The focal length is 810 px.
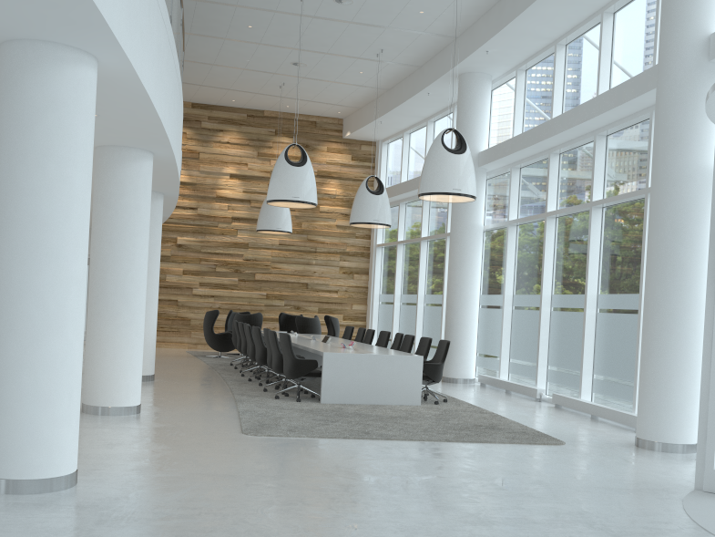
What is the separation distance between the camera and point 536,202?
48.4ft

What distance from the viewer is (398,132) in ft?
72.2

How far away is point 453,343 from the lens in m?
16.0

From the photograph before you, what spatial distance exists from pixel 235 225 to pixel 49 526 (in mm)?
17921

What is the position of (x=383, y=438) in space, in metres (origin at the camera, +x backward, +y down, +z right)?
(-8.61, 1.83, 0.27)

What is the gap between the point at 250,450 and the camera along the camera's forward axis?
7.52 m

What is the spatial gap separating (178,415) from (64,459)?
3928mm

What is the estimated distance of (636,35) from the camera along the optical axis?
11.8m

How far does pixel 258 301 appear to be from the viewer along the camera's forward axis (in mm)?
22468

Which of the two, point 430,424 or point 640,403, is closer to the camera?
point 640,403

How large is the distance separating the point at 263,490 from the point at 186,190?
17.1m

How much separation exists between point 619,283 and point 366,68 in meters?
8.83

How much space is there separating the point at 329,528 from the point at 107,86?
402cm

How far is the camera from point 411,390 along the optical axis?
461 inches

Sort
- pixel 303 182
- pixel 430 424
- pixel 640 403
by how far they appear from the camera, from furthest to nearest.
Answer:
1. pixel 303 182
2. pixel 430 424
3. pixel 640 403

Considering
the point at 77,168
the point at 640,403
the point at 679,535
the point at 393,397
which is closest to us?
the point at 679,535

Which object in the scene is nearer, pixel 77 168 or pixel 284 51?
pixel 77 168

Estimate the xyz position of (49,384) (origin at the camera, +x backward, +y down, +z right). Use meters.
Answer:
(-5.56, 0.80, -2.13)

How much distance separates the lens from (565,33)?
45.0ft

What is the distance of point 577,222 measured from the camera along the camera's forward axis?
13.2 metres

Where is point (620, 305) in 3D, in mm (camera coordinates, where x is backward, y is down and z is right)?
(-11590, 540, 3781)

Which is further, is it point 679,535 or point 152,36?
point 152,36

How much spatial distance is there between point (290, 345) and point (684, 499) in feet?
20.4
